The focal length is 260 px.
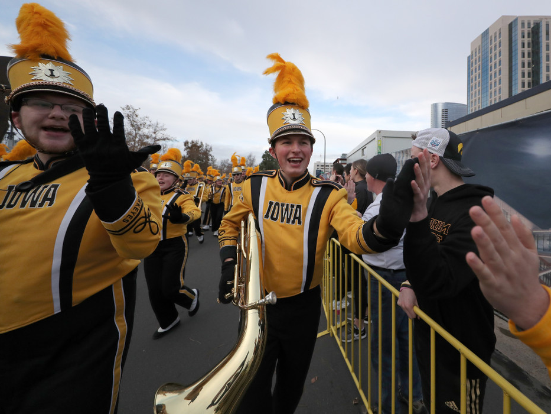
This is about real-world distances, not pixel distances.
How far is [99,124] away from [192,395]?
102 cm

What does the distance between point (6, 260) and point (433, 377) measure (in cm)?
221

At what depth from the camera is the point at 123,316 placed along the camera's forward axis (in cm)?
145

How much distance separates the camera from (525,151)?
3.67m

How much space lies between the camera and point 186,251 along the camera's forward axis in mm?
3745

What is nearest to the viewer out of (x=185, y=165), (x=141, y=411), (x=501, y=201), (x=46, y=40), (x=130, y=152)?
(x=130, y=152)

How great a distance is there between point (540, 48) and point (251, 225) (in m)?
96.3

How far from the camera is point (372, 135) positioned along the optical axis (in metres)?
14.7

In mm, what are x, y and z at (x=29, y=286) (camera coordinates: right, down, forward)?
(-1123, 362, 1158)

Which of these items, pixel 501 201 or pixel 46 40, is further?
pixel 501 201

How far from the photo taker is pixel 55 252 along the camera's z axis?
1.17m

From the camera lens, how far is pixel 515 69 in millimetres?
65460

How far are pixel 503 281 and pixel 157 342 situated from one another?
3797 millimetres

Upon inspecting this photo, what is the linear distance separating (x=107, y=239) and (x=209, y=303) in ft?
11.3

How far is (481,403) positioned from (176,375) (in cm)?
267

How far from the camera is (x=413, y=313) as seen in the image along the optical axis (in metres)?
1.54

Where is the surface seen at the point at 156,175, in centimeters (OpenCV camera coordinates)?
(-200, -53, 428)

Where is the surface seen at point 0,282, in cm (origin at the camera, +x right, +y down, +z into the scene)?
(-127, 35, 118)

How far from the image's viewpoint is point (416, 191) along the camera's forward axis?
117cm

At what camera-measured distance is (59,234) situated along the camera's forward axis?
1178 millimetres

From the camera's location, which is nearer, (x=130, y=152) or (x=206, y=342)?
(x=130, y=152)

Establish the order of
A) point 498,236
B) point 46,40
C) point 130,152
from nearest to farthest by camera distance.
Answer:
1. point 498,236
2. point 130,152
3. point 46,40

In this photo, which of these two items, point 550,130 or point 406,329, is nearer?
point 406,329
